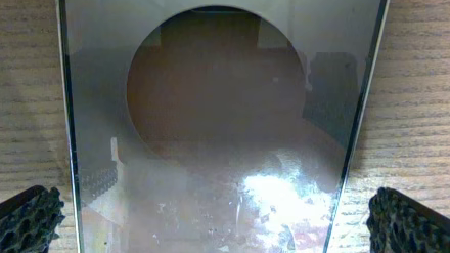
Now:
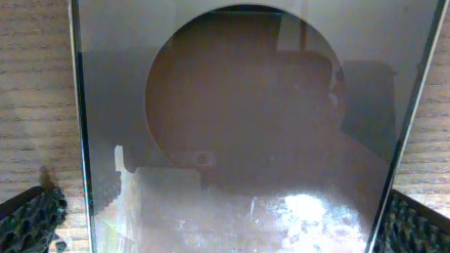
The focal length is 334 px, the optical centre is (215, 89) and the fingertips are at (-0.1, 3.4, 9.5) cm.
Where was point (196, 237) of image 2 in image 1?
[175, 219]
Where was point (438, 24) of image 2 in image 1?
[381, 24]
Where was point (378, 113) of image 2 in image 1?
[334, 101]
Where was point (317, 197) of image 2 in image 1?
[284, 179]
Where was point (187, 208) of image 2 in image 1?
[167, 192]
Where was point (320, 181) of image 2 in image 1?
[286, 165]
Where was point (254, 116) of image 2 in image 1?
[225, 106]
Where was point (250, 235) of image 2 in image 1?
[224, 216]
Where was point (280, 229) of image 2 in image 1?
[252, 210]
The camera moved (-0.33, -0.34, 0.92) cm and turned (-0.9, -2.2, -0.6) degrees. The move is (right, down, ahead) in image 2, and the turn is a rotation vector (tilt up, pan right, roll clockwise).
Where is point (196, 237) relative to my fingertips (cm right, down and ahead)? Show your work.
Match in image 1: (175, 219)
Lens distortion: small
With the camera's turn undone = (175, 219) rotated by (0.9, 2.2, 0.6) degrees = (187, 212)
Shift in y = 212 - 237 = -25 px
Pixels from centre = 212 - 89 = 123 px
Depth = (focal length * move down - pixels from centre * move ahead) / shift = (334 * (-0.34) - 123 * 0.92) / (-25) = (-113.56 - 113.16) / (-25) = -226.72 / (-25) = 9.1 cm
Right of the camera = (x - centre x) * depth / focal length = (196 - 215) * 9.1 / 334 = -0.5 cm
Down from the camera = (y - centre y) * depth / focal length = (237 - 89) * 9.1 / 334 = 4.0 cm
Offset = (right, down, depth) - fingertips = (-0.5, 4.0, 9.1) - (-0.1, 3.4, 9.5) = (-0.4, 0.6, -0.4) cm
Between the fingers? yes
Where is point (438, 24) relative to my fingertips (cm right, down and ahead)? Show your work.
Match in image 1: (381, 24)
Lens distortion: small
With the camera's turn undone = (381, 24) rotated by (0.9, 2.2, 0.6) degrees = (399, 19)
Shift in x = 399 - 438 = -39 px
Pixels from centre = 399 - 215 = 184 px
Depth = (focal length * move right - pixels from centre * move ahead) / shift = (334 * (-0.33) - 184 * 0.92) / (-39) = (-110.22 - 169.28) / (-39) = -279.5 / (-39) = 7.2 cm
Right of the camera = (x - centre x) * depth / focal length = (438 - 215) * 7.2 / 334 = 4.8 cm
Down from the camera = (y - centre y) * depth / focal length = (24 - 89) * 7.2 / 334 = -1.4 cm
Offset = (right, down, depth) - fingertips = (4.8, -1.4, 7.2) - (-0.1, 3.4, 9.5) = (4.9, -4.8, -2.3) cm
Between the fingers? no
